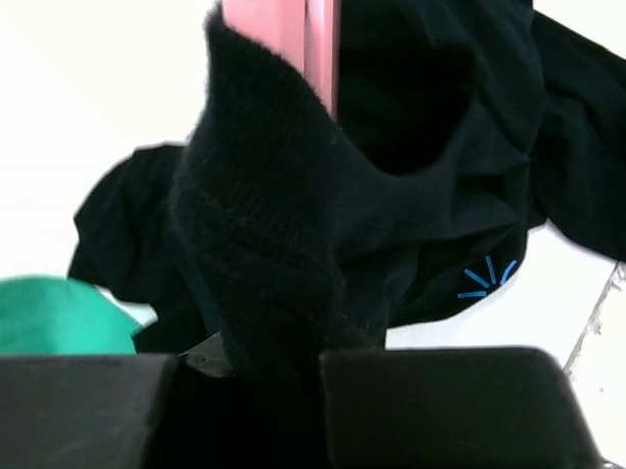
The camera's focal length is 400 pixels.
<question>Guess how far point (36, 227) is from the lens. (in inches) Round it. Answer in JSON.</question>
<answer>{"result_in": 17}</answer>
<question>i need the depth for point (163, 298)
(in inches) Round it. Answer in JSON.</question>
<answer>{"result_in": 14}</answer>
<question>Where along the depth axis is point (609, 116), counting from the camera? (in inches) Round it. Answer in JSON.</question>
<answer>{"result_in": 11}</answer>
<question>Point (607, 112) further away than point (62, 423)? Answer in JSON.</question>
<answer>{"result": true}</answer>
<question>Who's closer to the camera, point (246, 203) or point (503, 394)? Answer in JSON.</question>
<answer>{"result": "point (503, 394)"}</answer>
